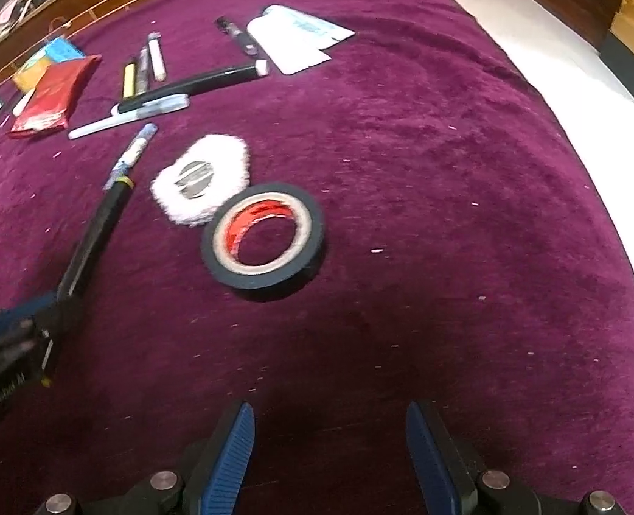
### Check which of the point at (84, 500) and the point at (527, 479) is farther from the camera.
The point at (84, 500).

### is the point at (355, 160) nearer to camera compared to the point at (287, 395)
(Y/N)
N.

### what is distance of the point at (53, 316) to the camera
168 mm.

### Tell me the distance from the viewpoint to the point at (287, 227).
199 mm.

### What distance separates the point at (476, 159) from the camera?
198 mm.

